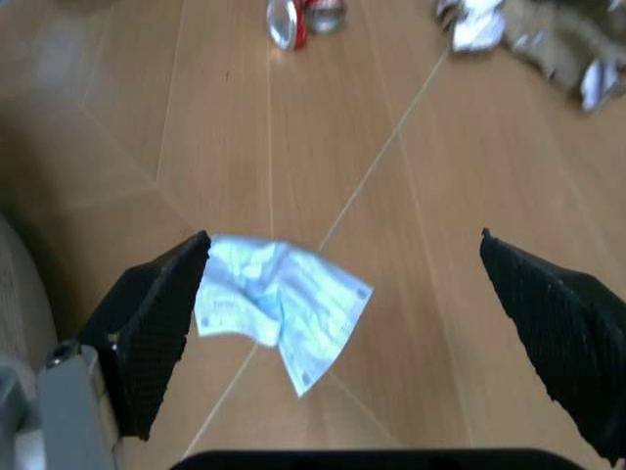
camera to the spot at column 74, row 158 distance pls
43.8 cm.

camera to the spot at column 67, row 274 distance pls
36.2 cm.

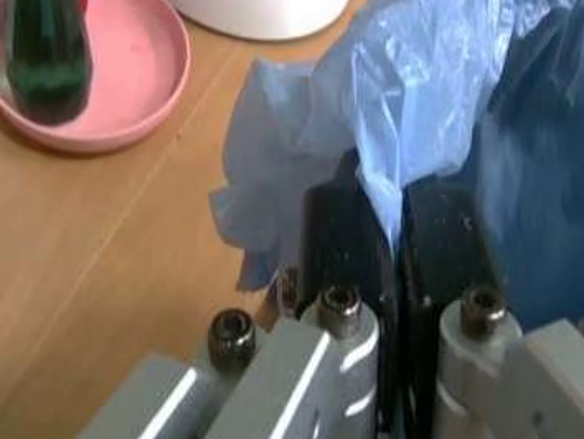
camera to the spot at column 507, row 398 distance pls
8.1 cm.

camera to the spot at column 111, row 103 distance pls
58.2 cm.

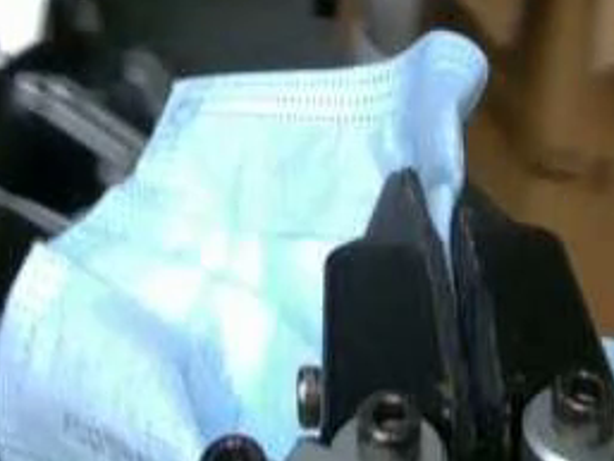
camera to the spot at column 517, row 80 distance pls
63.7 cm.

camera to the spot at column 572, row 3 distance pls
56.9 cm.

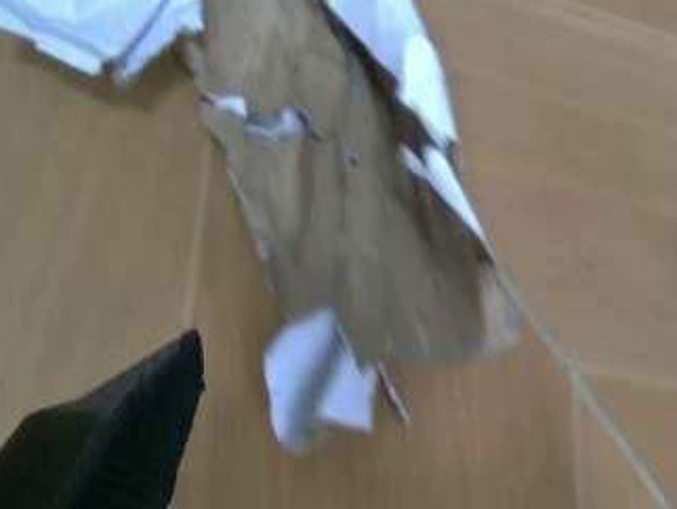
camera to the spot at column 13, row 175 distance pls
24.1 cm.

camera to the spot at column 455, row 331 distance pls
25.0 cm.

